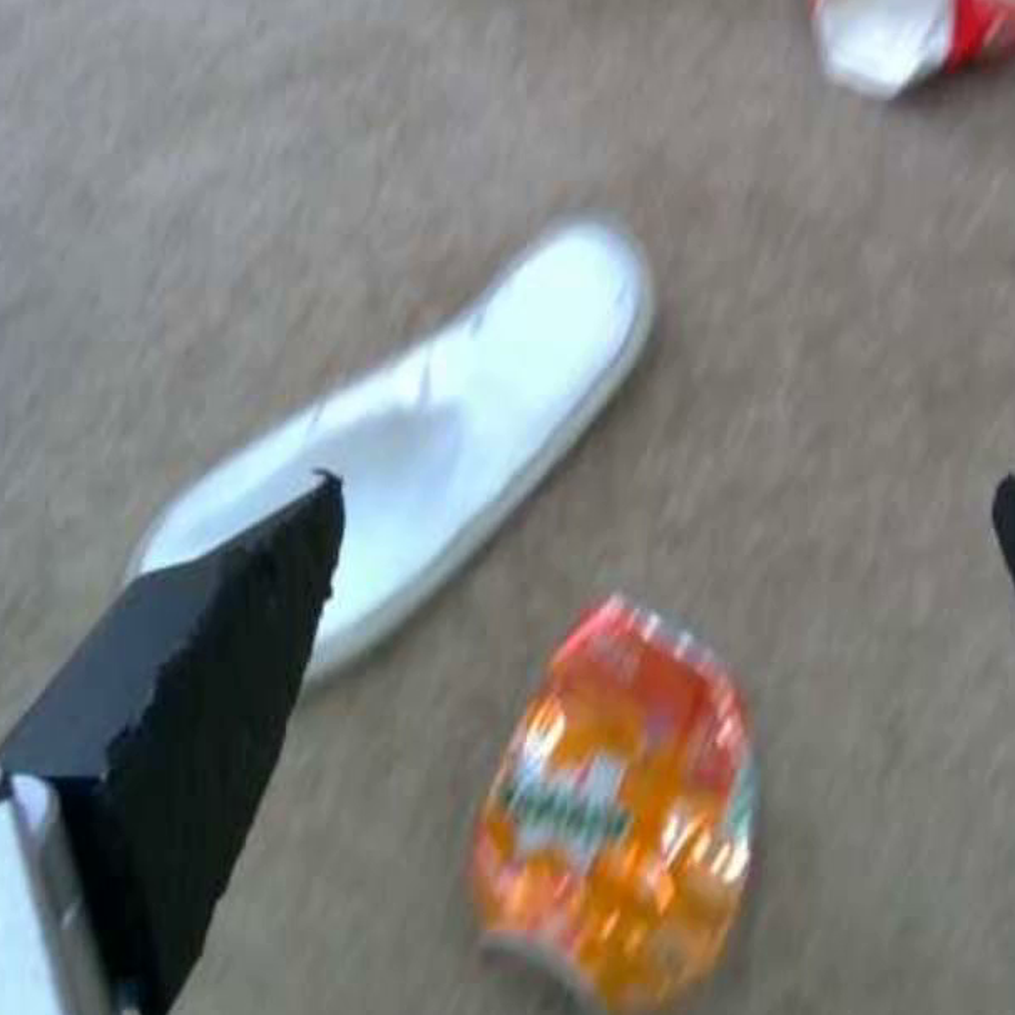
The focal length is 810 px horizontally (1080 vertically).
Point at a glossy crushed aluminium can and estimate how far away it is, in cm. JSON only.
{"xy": [616, 818], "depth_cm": 27.1}
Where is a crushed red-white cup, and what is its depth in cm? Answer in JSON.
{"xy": [910, 10], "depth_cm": 48.3}
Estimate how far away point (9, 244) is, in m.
0.484
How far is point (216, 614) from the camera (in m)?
0.086
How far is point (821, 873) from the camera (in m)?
0.299
